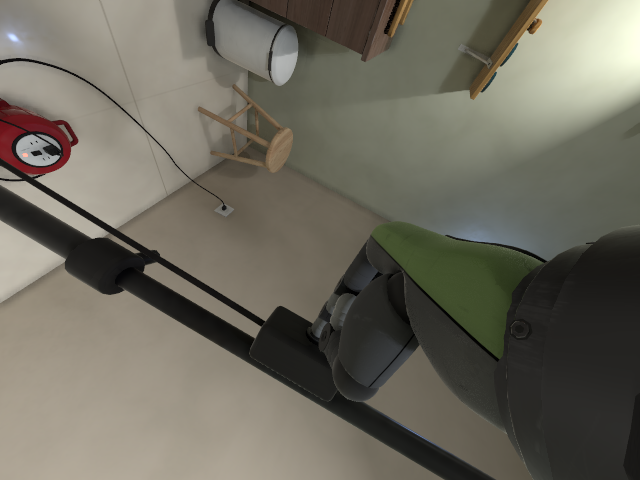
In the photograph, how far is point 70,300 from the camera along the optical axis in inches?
36.80

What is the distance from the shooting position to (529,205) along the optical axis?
131.6cm

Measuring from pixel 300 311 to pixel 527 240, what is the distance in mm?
1514

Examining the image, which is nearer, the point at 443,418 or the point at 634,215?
the point at 443,418

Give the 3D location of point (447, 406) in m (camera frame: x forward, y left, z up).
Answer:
(1.087, -0.615, -0.803)

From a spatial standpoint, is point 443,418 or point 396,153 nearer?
point 443,418

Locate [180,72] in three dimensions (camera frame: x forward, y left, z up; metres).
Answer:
(1.063, 0.658, 0.790)

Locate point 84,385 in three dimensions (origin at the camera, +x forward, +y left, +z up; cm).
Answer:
(80.1, 83.7, -51.7)

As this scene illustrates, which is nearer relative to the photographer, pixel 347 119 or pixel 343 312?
pixel 343 312

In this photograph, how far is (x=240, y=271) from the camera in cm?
120.7

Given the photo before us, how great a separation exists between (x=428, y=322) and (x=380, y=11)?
3.398ft

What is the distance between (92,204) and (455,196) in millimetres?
1940

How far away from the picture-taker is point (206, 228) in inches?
51.39

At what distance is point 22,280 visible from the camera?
35.44 inches

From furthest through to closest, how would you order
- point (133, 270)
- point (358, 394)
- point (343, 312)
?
point (133, 270)
point (343, 312)
point (358, 394)

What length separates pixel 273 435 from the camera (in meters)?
0.858

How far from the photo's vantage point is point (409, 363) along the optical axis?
1.160 metres

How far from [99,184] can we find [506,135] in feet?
6.366

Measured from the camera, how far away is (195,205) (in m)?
1.379

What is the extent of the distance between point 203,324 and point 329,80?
4.946 ft

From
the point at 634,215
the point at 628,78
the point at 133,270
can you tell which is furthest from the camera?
the point at 634,215

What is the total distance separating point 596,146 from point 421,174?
0.747 m

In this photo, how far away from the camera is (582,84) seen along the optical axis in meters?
0.938
